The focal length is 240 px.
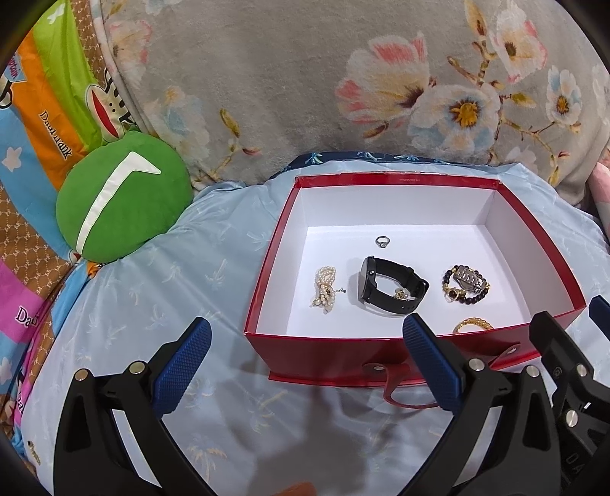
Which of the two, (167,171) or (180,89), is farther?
(167,171)

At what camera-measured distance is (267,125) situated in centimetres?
41.7

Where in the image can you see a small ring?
(382,241)

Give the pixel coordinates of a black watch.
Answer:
(389, 290)

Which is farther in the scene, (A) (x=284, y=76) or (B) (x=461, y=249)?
(A) (x=284, y=76)

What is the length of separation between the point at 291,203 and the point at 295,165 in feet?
0.66

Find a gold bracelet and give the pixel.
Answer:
(473,325)

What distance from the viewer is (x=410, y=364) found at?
0.487ft

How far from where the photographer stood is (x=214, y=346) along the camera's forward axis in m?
0.24

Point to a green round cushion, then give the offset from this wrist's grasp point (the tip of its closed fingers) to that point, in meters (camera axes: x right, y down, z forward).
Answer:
(122,198), offset (-0.394, -0.140, 0.257)

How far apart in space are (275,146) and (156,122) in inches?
11.98

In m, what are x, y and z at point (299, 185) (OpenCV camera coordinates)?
(-0.007, -0.088, 0.326)

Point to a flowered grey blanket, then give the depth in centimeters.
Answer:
(305, 76), 33.1 centimeters

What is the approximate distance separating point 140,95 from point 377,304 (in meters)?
0.62

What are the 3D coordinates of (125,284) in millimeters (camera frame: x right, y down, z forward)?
(-332, 68, 337)

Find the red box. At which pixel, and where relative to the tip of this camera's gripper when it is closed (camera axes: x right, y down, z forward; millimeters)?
(318, 361), offset (10, 51, 32)

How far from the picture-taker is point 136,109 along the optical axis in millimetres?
384

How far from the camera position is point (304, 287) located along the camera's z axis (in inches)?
11.36

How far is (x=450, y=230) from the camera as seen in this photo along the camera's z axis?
0.33m

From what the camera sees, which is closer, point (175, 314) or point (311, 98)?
point (175, 314)

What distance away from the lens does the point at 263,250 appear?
355 mm

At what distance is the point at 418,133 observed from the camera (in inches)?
15.51

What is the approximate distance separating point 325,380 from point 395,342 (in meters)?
0.10
